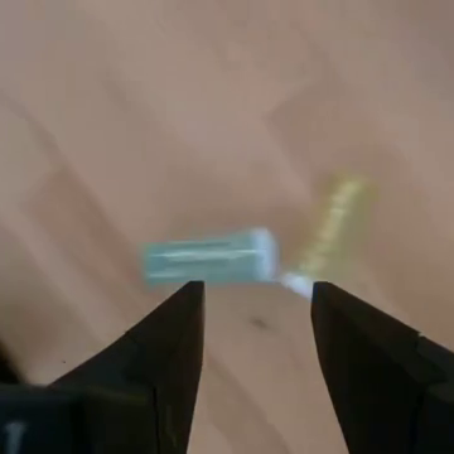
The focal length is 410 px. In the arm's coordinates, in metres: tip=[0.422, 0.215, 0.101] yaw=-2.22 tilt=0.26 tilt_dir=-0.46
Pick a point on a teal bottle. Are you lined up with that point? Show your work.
Teal bottle: pixel (204, 256)
Going straight down, the gripper lands at: (258, 249)
Offset right in the image ≈ -0.026 m
Offset up in the image ≈ -0.004 m
Image right, in the arm's axes = (cos(yaw), sin(yaw)) = (cos(-2.22), sin(-2.22)) = (-0.605, -0.797)
Image up, in the arm's axes = (-sin(yaw), cos(yaw)) = (0.797, -0.605)
Move = offset right × image right + offset up × image up = -0.026 × (-0.605, -0.797) + (-0.004) × (0.797, -0.605) = (0.013, 0.023) m
Target = tip + move = (0.422, 0.215) + (0.013, 0.023) = (0.435, 0.238) m
Distance to move = √(0.013² + 0.023²) = 0.026 m
Lined up (within 0.02 m)? 0.026 ≥ 0.02, so no
